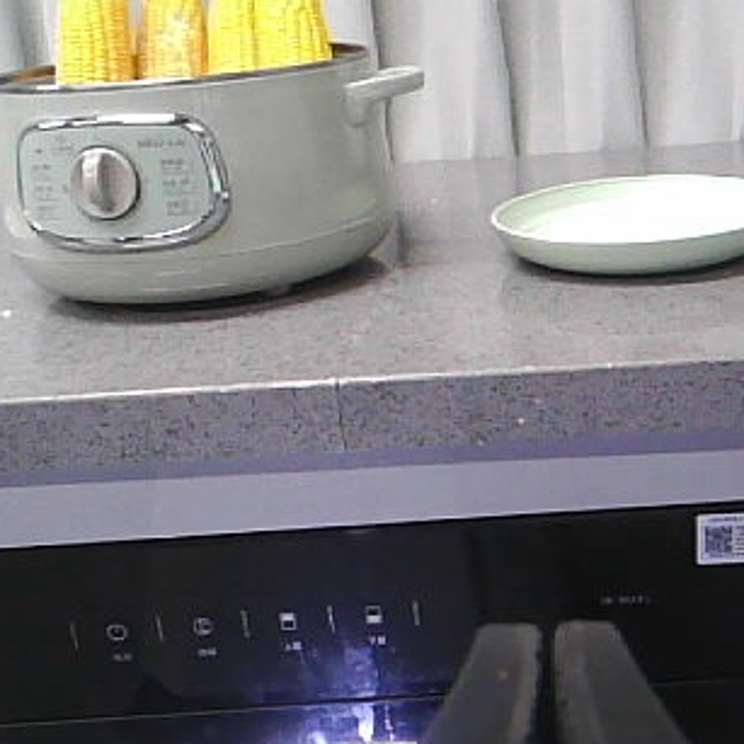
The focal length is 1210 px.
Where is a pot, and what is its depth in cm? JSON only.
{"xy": [219, 185], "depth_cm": 68.3}
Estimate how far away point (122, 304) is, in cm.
73.0
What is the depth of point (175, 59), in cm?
82.2
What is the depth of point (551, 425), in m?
0.609
